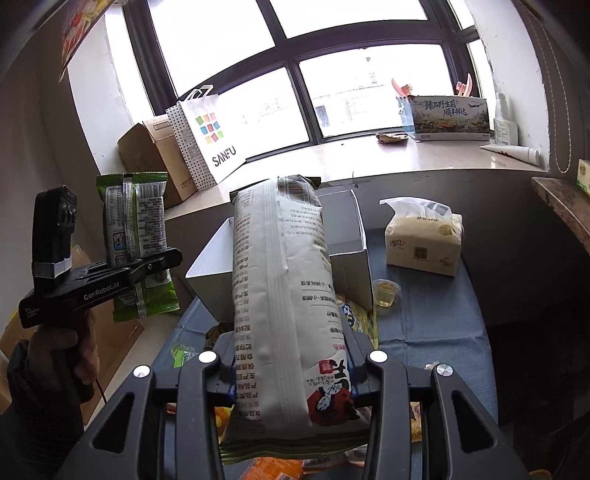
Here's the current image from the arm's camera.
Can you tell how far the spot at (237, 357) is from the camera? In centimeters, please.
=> 7.6 cm
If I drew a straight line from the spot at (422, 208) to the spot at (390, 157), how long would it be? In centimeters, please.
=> 25.9 cm
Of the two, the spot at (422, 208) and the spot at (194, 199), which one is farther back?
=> the spot at (194, 199)
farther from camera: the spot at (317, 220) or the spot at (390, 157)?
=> the spot at (390, 157)
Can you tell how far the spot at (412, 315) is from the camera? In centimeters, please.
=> 29.5 cm
